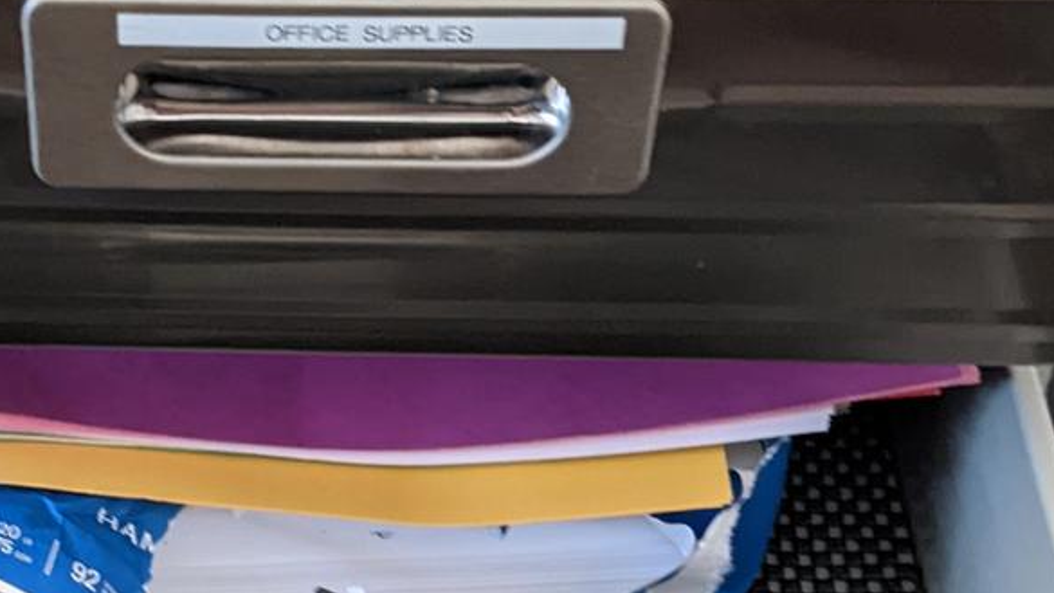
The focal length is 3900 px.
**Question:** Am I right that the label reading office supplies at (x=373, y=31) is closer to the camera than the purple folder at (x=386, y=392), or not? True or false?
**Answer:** True.

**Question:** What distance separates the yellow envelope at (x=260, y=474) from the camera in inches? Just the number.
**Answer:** 39.3

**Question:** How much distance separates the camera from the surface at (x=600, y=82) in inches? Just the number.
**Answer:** 33.5

